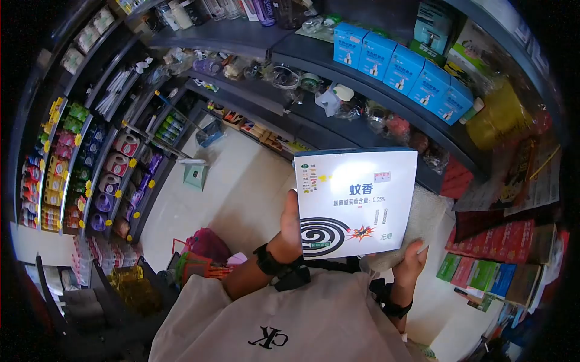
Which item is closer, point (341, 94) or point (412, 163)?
point (412, 163)

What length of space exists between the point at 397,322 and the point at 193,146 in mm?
2027

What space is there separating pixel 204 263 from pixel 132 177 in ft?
4.628

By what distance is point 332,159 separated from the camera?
0.631ft

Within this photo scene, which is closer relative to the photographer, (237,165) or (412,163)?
(412,163)

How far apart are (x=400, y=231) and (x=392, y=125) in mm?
428

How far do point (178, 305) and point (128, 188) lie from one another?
6.492 ft

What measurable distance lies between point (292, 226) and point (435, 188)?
2.246 ft

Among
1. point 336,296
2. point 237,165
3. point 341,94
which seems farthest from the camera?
point 237,165

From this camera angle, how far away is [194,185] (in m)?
1.669

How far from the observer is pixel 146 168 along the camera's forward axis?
148.8cm

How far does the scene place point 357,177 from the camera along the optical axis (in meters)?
0.197

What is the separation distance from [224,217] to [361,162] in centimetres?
180.4

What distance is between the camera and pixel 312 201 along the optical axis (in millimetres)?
211

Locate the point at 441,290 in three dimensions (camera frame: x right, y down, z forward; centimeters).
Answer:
(133.9, 93.2, 104.9)

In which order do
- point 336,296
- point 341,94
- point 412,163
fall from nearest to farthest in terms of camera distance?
point 412,163 < point 336,296 < point 341,94

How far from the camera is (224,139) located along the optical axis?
157.4 cm

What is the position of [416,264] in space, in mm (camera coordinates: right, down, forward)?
(183, 115, 210)

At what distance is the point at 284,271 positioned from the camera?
0.982 ft

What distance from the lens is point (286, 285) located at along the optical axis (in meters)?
0.298

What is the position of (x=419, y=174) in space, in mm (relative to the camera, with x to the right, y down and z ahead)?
(465, -41, 560)

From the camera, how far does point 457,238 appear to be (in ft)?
4.059

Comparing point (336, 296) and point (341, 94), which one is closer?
point (336, 296)
